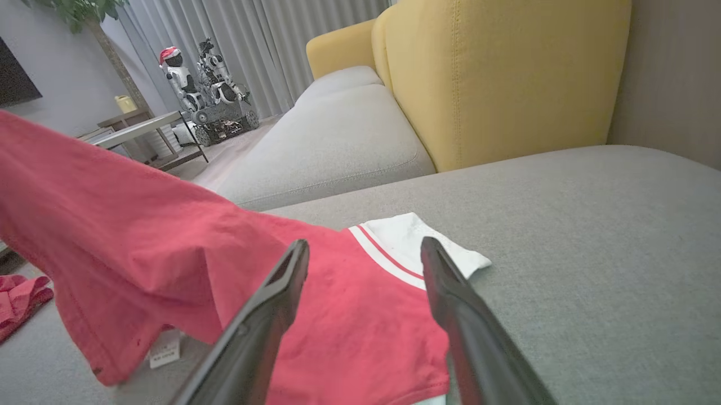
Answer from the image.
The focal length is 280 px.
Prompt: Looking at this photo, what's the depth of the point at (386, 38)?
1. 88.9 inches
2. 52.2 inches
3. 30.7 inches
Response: 2

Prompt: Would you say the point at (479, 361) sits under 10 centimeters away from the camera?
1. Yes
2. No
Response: 1

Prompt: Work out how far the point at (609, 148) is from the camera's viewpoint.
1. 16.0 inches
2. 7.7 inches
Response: 1

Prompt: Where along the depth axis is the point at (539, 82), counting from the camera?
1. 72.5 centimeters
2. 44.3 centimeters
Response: 2

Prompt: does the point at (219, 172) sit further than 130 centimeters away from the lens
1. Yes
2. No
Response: 1

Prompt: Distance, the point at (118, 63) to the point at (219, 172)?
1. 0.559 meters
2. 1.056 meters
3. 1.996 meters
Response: 3

